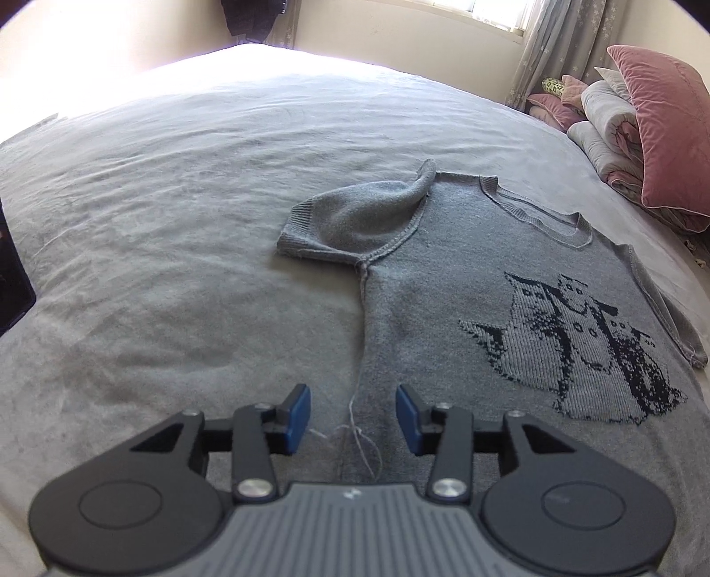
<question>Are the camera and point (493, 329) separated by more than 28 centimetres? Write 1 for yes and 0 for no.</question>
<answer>0</answer>
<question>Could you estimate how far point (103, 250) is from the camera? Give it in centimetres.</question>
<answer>21.0 centimetres.</answer>
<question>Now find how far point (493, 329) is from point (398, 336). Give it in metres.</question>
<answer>0.075 metres.</answer>
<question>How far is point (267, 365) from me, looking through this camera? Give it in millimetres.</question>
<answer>180 millimetres.</answer>
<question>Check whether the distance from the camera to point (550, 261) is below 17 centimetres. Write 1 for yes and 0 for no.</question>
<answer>0</answer>
